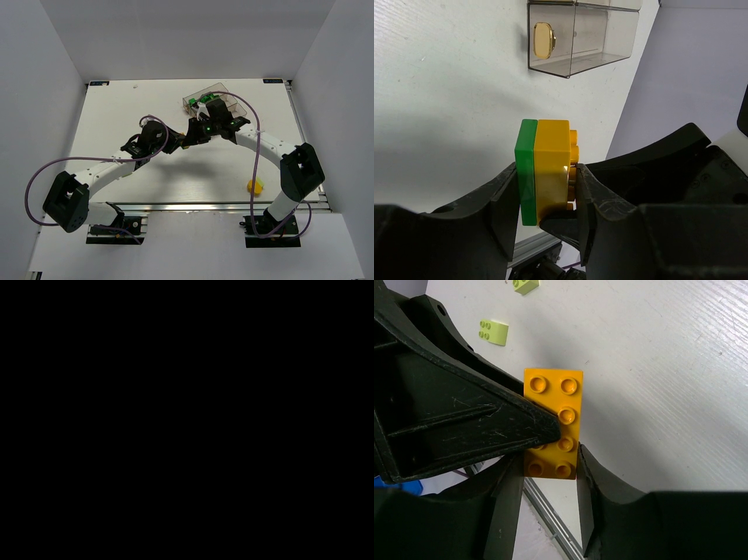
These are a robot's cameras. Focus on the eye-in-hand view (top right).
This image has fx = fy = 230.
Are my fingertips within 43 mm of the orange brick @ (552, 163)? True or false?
true
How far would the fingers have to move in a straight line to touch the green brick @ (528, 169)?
approximately 2.8 cm
